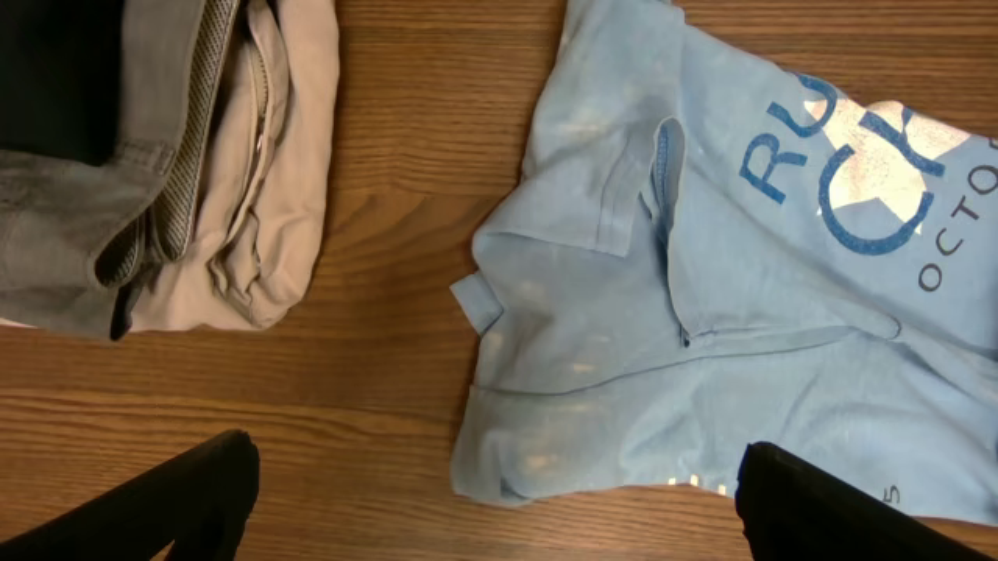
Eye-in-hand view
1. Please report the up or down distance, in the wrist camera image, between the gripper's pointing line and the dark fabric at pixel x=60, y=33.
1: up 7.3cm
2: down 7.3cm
1
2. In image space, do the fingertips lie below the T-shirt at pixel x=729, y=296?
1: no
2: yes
2
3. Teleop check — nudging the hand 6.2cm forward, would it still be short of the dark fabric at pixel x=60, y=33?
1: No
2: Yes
2
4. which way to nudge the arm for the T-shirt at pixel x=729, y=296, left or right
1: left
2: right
2
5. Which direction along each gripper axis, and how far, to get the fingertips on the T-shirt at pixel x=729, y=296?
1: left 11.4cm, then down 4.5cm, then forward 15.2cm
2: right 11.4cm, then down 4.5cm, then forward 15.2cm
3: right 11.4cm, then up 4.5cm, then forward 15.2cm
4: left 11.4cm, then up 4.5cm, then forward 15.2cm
2
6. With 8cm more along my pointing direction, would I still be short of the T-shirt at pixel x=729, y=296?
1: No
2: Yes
2
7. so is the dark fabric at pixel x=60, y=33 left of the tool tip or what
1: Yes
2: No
1
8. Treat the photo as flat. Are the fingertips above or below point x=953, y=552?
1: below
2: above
2
